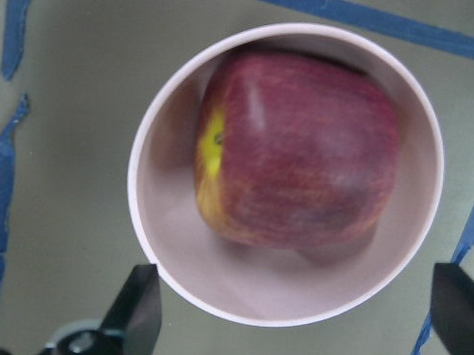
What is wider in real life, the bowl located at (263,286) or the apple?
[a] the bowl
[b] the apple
a
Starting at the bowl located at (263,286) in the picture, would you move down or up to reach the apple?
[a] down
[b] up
b
